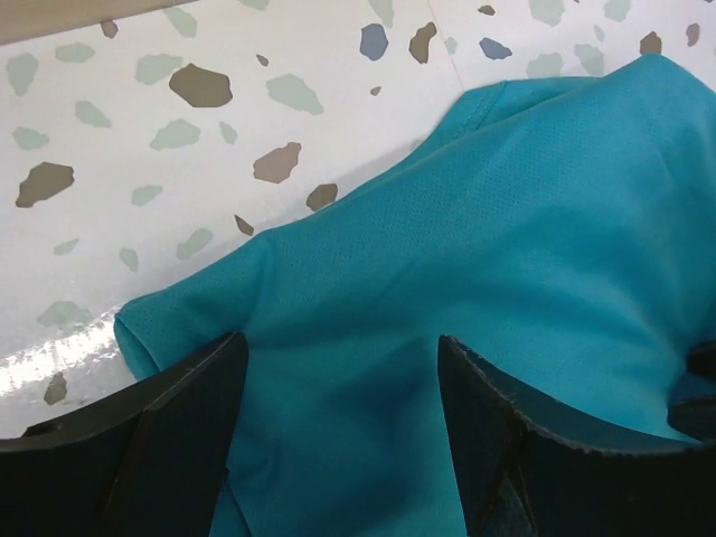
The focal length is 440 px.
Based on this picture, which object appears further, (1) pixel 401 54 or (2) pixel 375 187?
(1) pixel 401 54

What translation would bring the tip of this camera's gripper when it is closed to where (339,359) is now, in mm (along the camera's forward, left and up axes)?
(1, 1, -5)

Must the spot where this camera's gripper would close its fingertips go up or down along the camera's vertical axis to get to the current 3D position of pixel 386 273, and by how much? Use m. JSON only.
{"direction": "up", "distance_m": 0.024}

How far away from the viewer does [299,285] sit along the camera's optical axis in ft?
0.454

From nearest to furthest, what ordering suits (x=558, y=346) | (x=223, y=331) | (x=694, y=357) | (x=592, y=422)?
(x=592, y=422), (x=223, y=331), (x=558, y=346), (x=694, y=357)

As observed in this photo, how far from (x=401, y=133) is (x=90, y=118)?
0.113 meters

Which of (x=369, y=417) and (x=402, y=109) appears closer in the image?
(x=369, y=417)

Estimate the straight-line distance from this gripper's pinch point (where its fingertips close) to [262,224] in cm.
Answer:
5.3

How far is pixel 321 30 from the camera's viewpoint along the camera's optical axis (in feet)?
0.560

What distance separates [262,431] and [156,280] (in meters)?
0.063

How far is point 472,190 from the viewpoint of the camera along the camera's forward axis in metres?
0.147

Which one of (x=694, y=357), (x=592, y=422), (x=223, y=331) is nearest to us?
(x=592, y=422)

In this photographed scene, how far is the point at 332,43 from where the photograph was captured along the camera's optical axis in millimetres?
172

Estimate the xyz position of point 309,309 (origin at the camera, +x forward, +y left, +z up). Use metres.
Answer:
(0.140, 0.018, -0.012)

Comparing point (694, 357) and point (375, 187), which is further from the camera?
point (694, 357)

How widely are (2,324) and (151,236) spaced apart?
2.04 inches

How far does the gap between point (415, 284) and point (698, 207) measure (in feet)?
0.409

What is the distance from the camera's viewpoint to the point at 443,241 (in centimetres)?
14.5

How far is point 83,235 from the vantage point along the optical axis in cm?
14.4

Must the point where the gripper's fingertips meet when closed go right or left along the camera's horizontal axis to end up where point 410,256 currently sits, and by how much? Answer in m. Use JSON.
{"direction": "right", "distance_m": 0.023}

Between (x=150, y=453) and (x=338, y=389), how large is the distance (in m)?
0.076

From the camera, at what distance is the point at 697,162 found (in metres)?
0.169

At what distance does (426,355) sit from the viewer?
15.5 cm

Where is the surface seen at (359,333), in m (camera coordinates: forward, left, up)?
(0.149, 0.002, -0.021)

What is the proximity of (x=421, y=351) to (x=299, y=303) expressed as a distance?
4.7cm

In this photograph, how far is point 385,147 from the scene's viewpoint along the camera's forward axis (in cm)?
17.6

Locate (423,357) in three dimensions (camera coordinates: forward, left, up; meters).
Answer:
(0.154, -0.021, -0.030)
